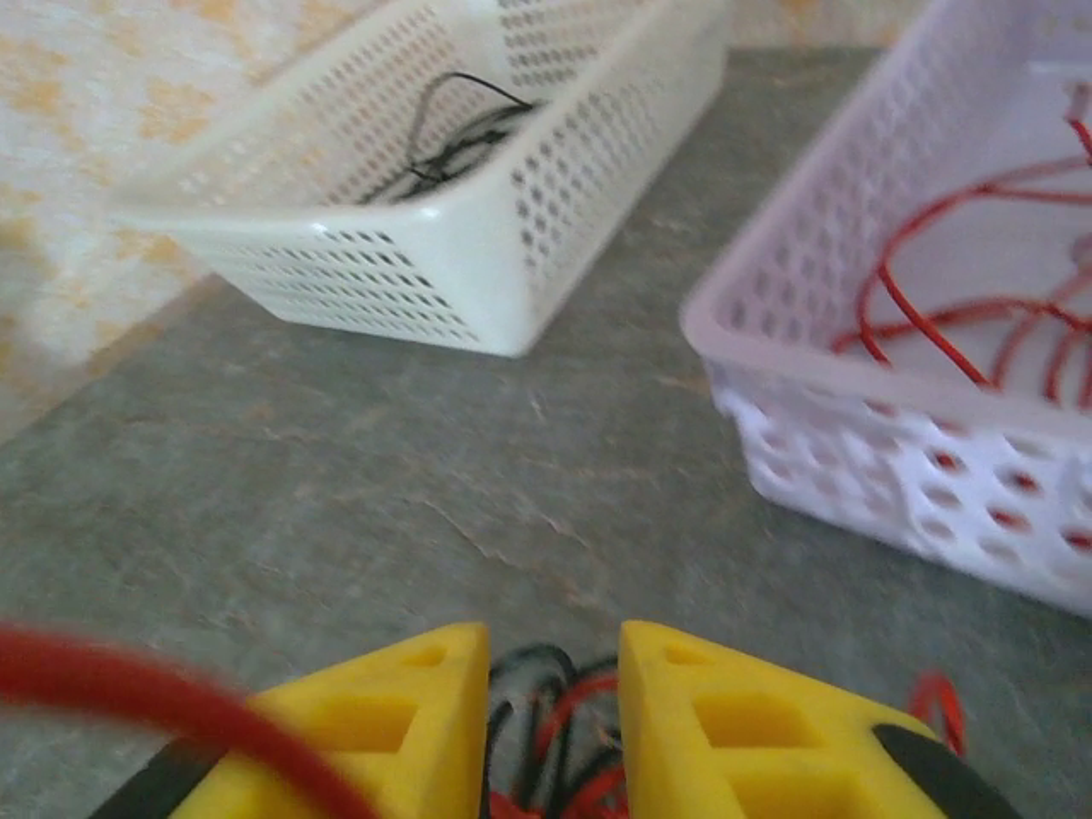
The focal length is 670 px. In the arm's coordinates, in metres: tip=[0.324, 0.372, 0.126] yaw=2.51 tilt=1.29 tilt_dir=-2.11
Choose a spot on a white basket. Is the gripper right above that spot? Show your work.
White basket: pixel (468, 265)
Going straight down, the gripper lands: below the picture
Gap right in the picture ≈ -0.045 m
Gap up in the picture ≈ 0.180 m
Picture right, in the arm's axes = (cos(yaw), sin(yaw)) = (cos(2.51), sin(2.51)) = (-0.807, 0.590)
Picture up, in the arm's axes = (-sin(yaw), cos(yaw)) = (-0.590, -0.807)
Move = gap right * picture right + gap up * picture up = -0.045 * (-0.807, 0.590) + 0.180 * (-0.590, -0.807) = (-0.070, -0.172) m
Target = tip + move = (0.324, 0.372) + (-0.070, -0.172) = (0.254, 0.200) m
Distance to move = sqrt((-0.070)^2 + (-0.172)^2) = 0.186 m
Lined up (within 0.02 m)? 0.186 >= 0.02, so no
